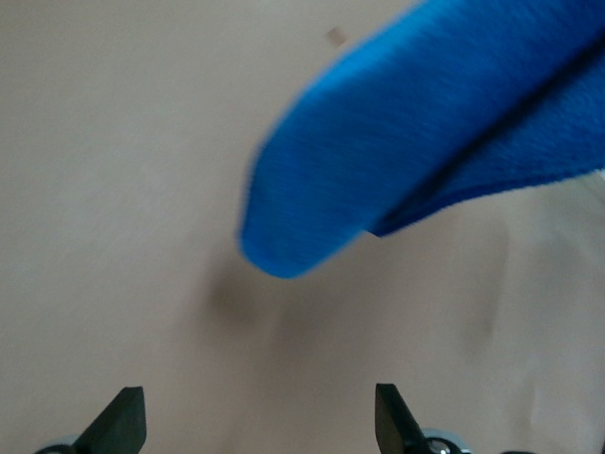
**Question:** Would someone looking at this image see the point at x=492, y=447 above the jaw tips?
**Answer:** No.

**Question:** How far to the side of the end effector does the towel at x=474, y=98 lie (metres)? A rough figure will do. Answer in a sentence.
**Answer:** To be in line with the towel at x=474, y=98, the fingertips should slide 0.10 m to the right.

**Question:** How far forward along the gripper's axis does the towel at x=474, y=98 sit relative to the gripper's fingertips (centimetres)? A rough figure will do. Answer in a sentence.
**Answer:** Looking down the gripper's axis, the fingertips are behind the towel at x=474, y=98 by 3 cm.

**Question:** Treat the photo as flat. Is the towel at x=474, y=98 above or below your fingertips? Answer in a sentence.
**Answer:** The towel at x=474, y=98 appears above the fingertips in the photo.

